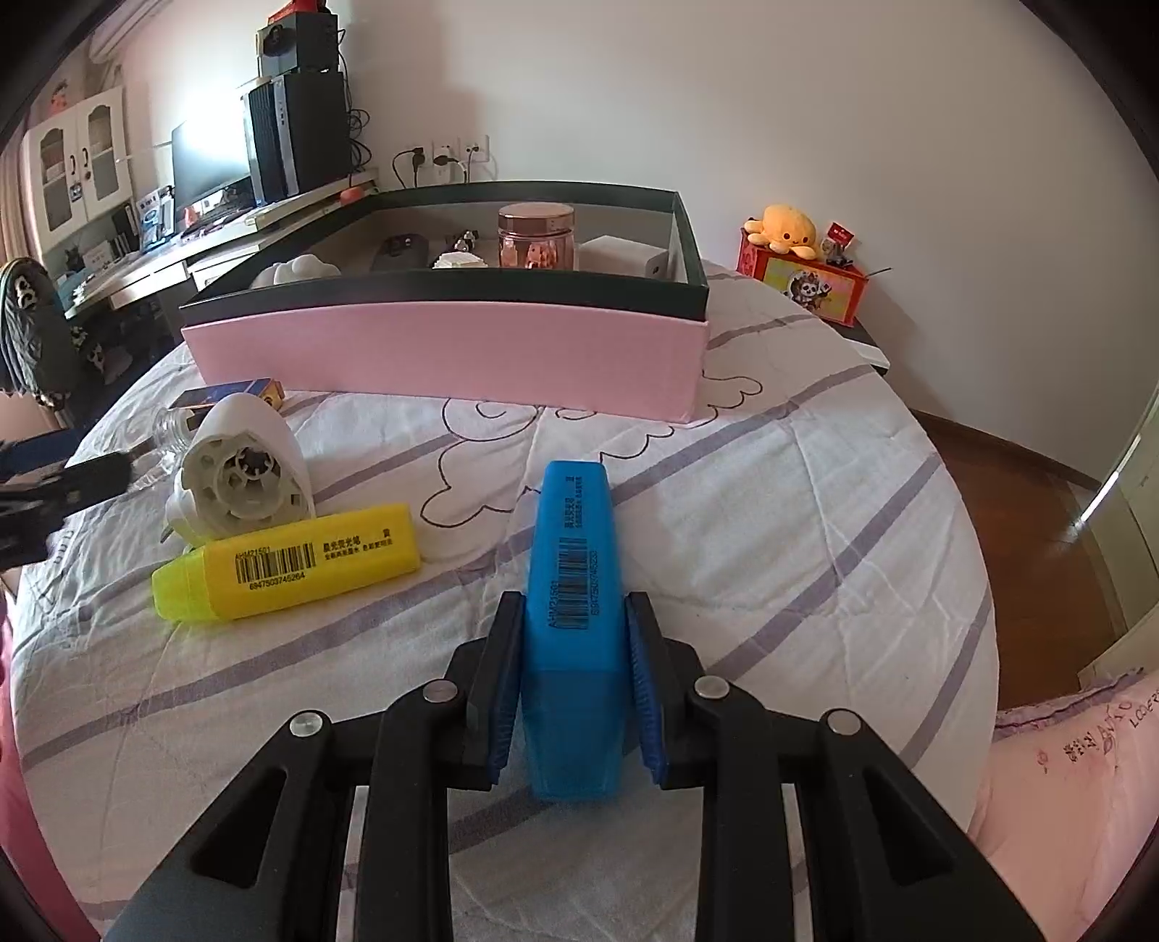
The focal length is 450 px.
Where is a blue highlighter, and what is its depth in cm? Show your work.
Pixel: (573, 572)
Endpoints: (524, 629), (626, 633)
Apparent size = sqrt((626 - 524)^2 + (633 - 629)^2) = 102 px
Real size: about 2.4 cm
Distance from the camera = focal length * real size / apparent size = 450 * 2.4 / 102 = 10.6 cm
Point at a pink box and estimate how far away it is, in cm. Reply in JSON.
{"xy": [450, 356], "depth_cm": 17.2}
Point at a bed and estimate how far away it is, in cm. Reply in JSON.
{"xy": [797, 523], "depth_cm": 14.0}
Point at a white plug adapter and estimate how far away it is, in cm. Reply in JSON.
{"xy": [241, 481], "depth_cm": 12.8}
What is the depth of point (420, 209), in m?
0.320
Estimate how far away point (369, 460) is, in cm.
16.1
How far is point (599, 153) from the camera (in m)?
0.948
